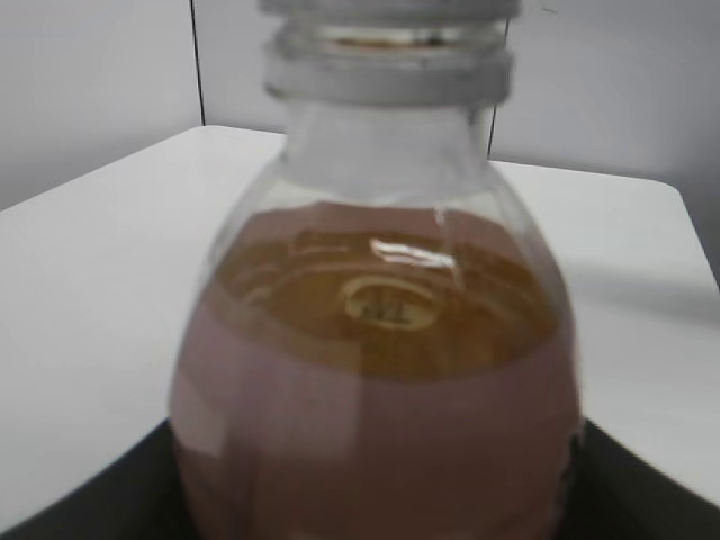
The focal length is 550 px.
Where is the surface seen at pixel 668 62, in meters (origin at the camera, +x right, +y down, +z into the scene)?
(0.293, -0.180, 0.530)

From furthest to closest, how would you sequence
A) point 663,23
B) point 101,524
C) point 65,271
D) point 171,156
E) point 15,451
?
point 171,156, point 663,23, point 65,271, point 15,451, point 101,524

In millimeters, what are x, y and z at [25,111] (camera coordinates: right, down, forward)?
(-316, -132, 528)

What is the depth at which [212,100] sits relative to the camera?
718mm

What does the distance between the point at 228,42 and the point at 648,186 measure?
19.65 inches

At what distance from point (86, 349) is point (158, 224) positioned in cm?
16.6

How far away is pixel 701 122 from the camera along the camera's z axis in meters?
0.543

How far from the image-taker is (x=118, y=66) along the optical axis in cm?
61.4

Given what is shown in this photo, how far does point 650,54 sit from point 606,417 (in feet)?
1.334

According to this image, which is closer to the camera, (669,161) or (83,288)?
(83,288)

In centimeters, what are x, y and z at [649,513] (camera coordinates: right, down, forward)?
(3.7, 3.3, 7.1)

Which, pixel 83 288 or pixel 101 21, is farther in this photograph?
pixel 101 21

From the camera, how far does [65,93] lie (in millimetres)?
564

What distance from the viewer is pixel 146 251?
409mm

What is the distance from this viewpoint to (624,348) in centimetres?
32.2

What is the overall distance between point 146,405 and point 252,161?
37.4 cm

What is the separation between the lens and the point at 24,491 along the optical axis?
0.216 meters

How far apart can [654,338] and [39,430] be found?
329 mm

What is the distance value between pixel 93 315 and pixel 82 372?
0.056 metres

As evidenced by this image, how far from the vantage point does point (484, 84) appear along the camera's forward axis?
59.8cm

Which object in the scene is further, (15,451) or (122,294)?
(122,294)

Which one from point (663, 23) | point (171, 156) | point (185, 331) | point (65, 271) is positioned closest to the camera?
point (185, 331)

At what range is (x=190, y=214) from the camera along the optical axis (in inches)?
18.55
